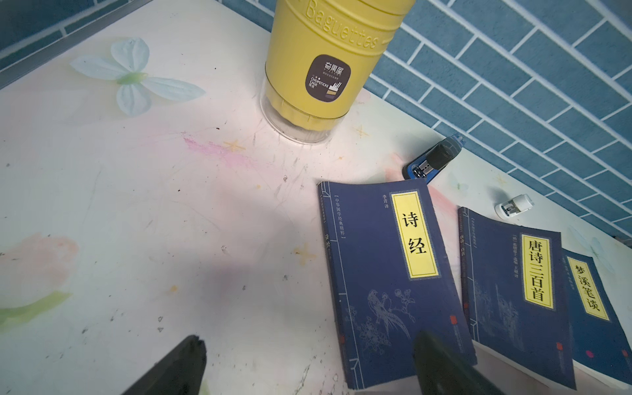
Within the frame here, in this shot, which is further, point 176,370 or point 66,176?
point 66,176

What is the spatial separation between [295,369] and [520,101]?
1.723 feet

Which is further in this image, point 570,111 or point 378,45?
point 570,111

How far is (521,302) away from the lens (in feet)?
0.905

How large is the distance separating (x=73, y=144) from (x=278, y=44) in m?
0.197

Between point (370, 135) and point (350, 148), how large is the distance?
55mm

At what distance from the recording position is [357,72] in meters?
0.209

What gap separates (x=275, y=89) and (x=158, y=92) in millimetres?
127

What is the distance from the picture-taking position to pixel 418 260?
23.7cm

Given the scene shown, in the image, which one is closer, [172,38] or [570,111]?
[172,38]

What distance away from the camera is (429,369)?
8.0 centimetres

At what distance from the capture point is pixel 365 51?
19.1cm

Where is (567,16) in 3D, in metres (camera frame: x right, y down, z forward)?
(0.349, -0.247, 0.301)

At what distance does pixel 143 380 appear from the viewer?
2.61 inches

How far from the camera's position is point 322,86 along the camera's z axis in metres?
0.214

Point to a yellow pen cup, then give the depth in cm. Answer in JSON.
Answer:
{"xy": [325, 62], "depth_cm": 19.5}

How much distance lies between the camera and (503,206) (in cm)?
37.3

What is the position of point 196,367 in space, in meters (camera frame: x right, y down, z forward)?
(-0.043, 0.056, 0.084)
